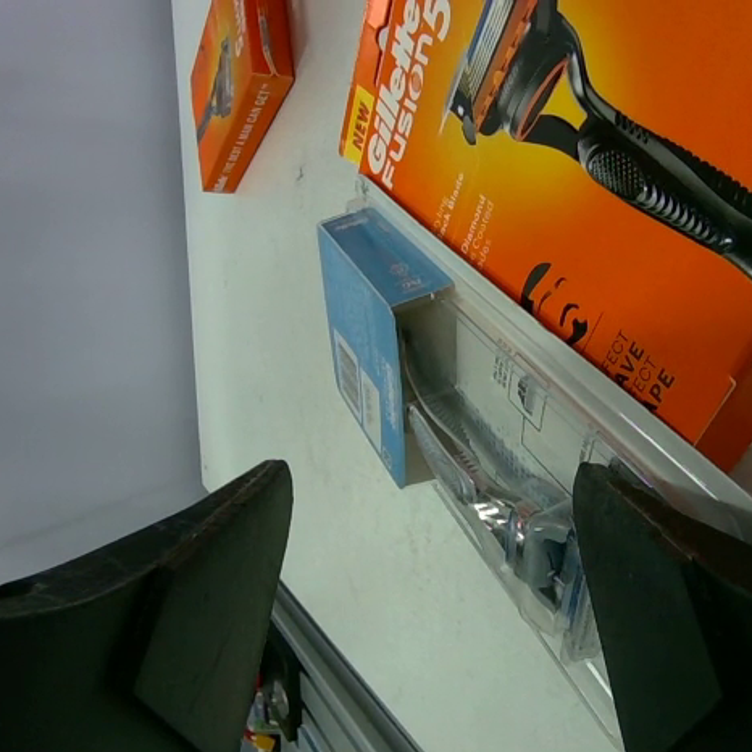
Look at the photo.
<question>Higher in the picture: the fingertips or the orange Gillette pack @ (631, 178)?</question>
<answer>the orange Gillette pack @ (631, 178)</answer>
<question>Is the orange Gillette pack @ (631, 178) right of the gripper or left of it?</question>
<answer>right</answer>
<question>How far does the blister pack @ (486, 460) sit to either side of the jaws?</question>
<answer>1.9cm to the right</answer>
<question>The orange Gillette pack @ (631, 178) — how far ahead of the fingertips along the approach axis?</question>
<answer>3.7cm</answer>
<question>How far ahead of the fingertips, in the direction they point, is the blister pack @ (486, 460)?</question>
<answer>2.4cm</answer>
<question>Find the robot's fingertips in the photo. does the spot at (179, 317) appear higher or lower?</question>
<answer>higher</answer>
